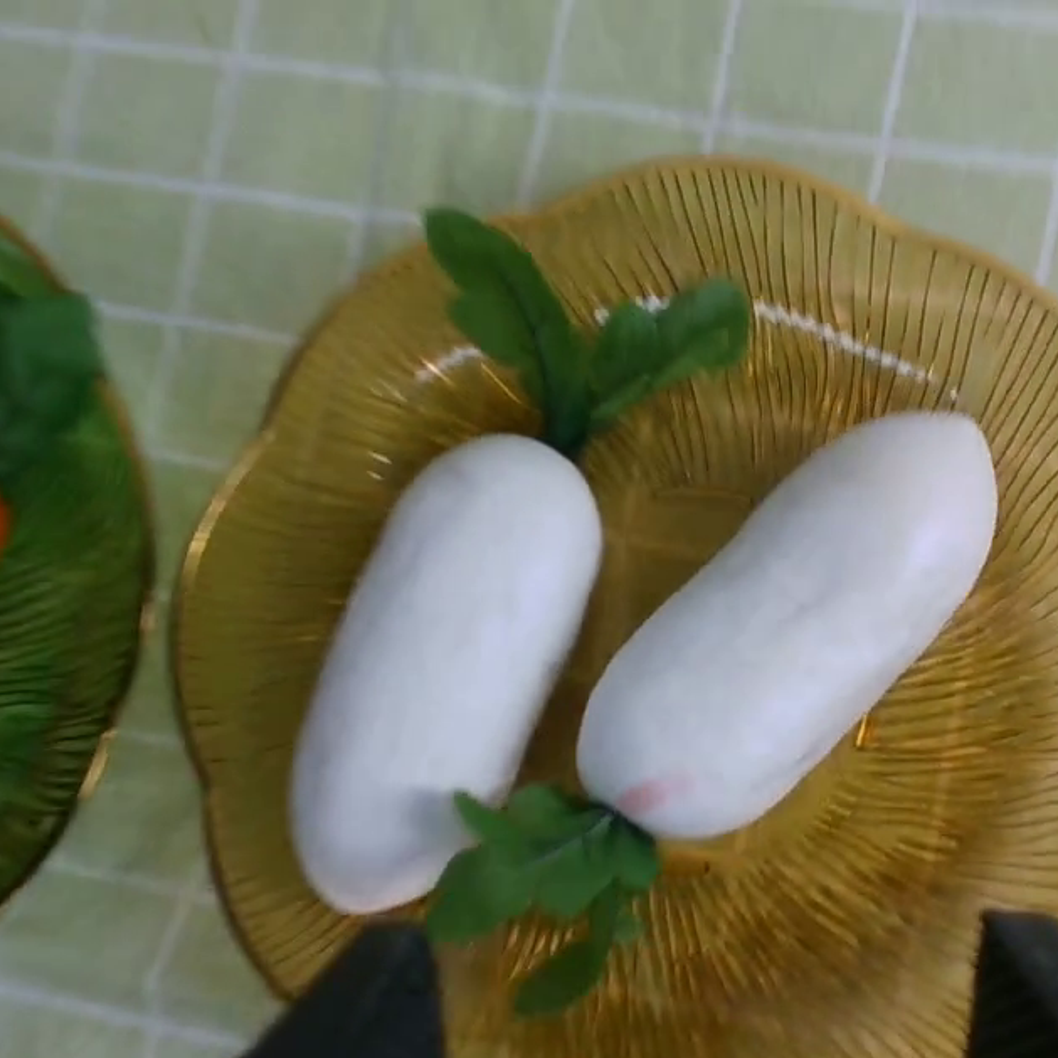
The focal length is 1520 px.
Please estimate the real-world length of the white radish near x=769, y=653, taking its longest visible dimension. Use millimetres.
119 millimetres.
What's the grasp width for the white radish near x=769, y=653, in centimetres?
4.9 centimetres.
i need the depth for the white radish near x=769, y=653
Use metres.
0.333 metres.
